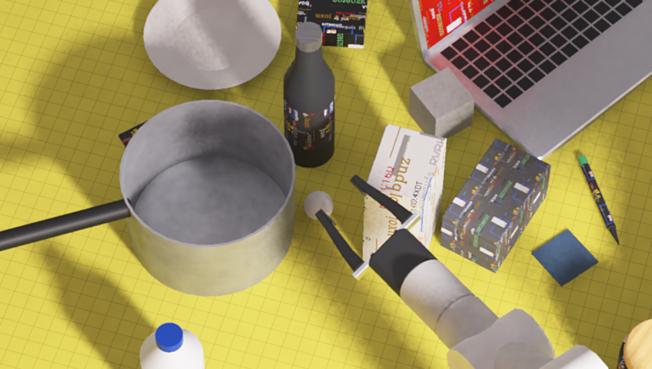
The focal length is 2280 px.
**Question:** how far is it the pen located at (598, 197) to the spot at pixel (55, 33)
(in feet) Just the number.
**Answer:** 2.3

**Question:** How far is the spot at pixel (161, 42) from me, looking through this camera in feet? Just the number.
**Answer:** 9.2

**Question:** What's the 3D distance the box located at (495, 205) to the bottle located at (309, 100) in feet? Just the number.
**Answer:** 0.8

**Question:** Distance of the pot located at (197, 199) from the lens in feet? Just the number.
**Answer:** 8.9

